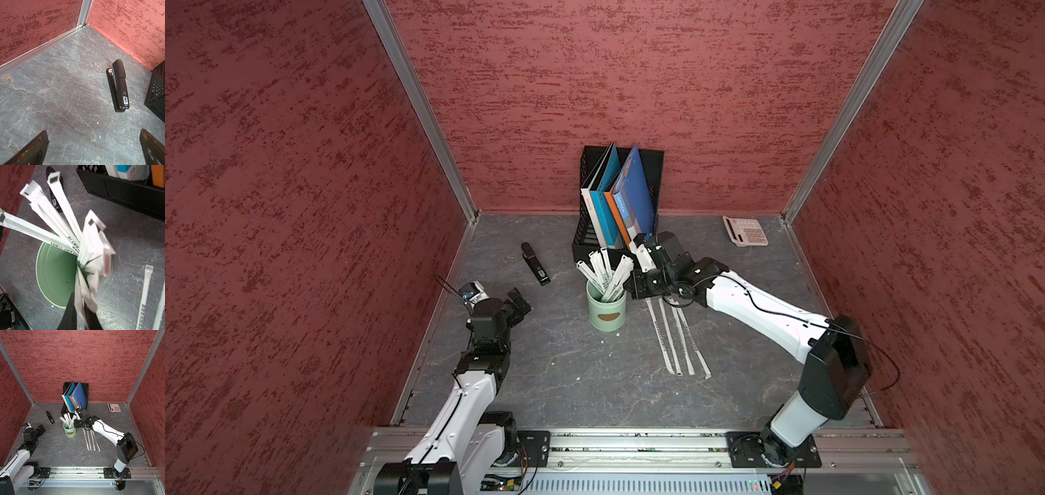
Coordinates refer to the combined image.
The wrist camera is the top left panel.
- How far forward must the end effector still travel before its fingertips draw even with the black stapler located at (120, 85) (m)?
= 0.168
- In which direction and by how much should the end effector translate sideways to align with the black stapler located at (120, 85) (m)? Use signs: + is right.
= 0.075
